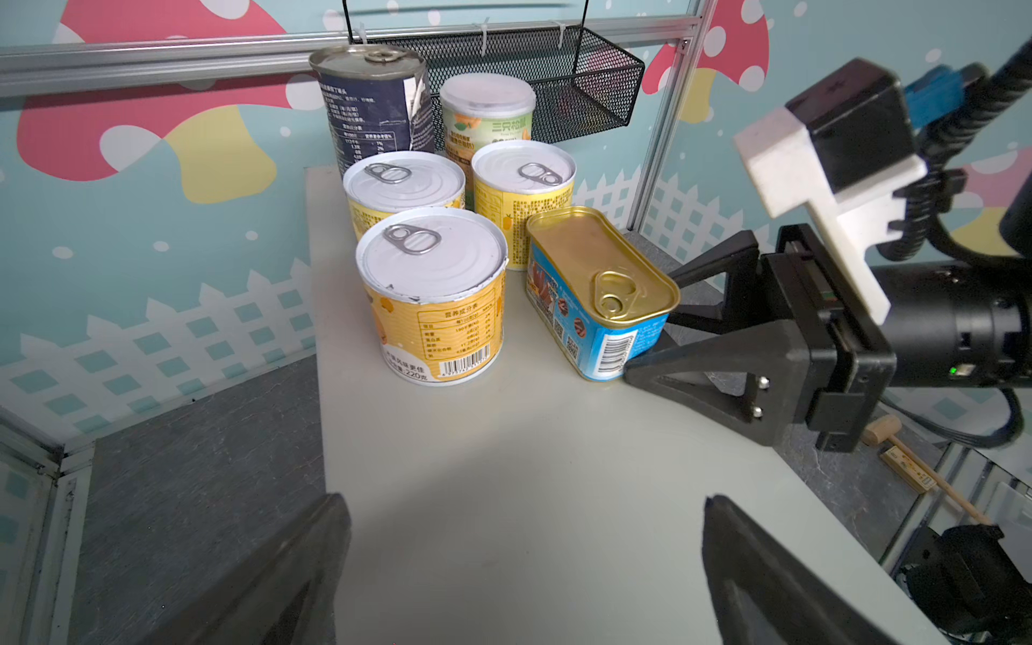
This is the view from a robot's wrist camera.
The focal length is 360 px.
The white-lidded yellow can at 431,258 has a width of 2.6 inches.
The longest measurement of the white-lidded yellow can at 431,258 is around 3.8 inches.
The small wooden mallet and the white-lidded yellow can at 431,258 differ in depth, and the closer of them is the white-lidded yellow can.
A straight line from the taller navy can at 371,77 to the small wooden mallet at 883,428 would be 33.0 inches long.
